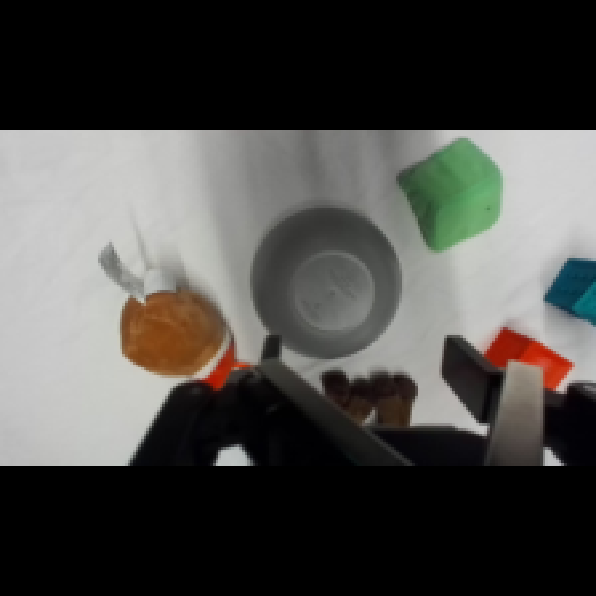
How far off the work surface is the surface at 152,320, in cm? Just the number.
8.2

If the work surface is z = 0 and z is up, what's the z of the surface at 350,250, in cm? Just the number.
5.6

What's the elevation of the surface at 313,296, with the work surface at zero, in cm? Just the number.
6.6

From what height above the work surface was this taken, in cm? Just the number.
38.1

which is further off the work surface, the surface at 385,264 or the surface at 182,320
surface at 182,320

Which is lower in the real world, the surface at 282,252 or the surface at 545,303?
surface at 545,303

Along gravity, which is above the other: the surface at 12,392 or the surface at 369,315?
surface at 369,315

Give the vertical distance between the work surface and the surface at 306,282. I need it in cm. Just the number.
6.5

